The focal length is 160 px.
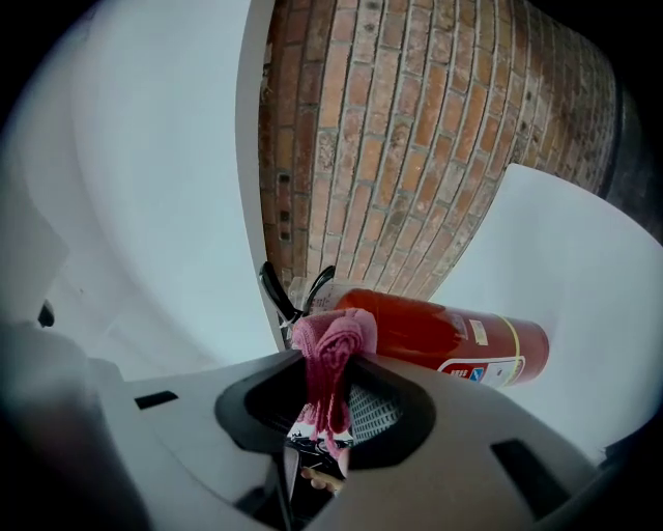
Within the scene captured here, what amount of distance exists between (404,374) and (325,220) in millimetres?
477

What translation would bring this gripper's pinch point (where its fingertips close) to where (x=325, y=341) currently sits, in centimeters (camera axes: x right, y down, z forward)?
(0.6, -1.0, -1.2)

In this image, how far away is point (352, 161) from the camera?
360 mm

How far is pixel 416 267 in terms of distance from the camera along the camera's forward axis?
1.728 ft

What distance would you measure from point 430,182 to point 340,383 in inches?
19.36

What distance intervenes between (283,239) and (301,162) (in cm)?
27.1

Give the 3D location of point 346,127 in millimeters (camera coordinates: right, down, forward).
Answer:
(48, -364, 306)

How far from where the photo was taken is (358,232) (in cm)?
49.2

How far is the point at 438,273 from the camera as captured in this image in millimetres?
523

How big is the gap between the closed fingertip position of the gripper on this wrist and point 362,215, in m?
0.430

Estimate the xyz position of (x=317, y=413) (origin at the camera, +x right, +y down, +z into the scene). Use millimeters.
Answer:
(-6, 96, 87)

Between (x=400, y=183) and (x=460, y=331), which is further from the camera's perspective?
(x=400, y=183)

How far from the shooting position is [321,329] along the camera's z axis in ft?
0.324

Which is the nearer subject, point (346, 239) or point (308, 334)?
point (308, 334)

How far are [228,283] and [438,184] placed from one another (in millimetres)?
769

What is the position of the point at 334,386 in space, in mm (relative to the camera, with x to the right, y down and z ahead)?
(5, 75, 91)

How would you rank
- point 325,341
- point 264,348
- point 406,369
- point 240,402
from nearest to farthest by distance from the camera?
point 240,402 → point 406,369 → point 325,341 → point 264,348

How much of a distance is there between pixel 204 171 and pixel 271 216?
9.92 inches

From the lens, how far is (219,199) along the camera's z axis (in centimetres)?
33.1

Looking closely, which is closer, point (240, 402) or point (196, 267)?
point (240, 402)

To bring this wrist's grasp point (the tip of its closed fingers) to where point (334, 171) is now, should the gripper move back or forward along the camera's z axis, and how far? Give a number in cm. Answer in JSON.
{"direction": "forward", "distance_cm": 28.0}

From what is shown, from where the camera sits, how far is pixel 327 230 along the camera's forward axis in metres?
0.510

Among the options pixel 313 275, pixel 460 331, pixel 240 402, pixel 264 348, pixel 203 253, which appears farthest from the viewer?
pixel 264 348

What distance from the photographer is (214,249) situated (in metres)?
0.442

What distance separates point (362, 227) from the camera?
479 mm

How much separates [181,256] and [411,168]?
2.728ft

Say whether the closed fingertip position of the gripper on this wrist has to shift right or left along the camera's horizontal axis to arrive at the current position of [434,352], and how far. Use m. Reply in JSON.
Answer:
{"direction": "right", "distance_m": 0.114}
